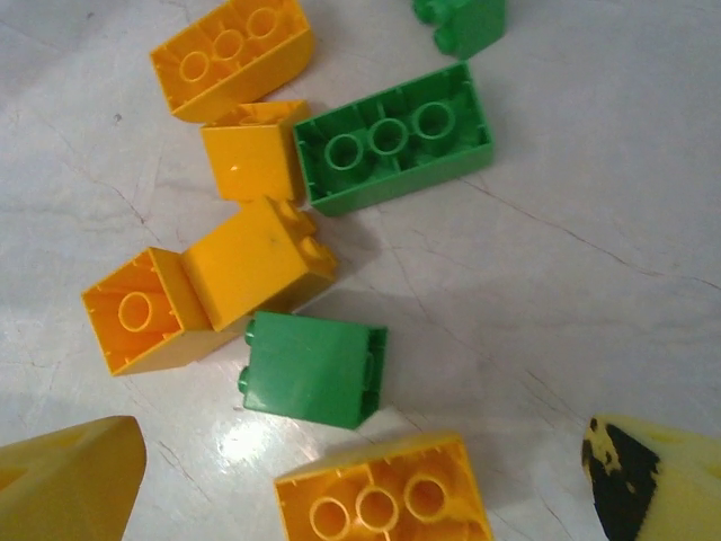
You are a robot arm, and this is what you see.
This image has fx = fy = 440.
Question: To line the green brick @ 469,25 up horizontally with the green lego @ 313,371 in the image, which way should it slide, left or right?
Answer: Left.

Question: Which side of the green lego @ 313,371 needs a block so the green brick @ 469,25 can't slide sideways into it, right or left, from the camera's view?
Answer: Right.

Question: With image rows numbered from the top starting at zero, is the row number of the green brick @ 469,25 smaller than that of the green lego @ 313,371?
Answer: Yes.

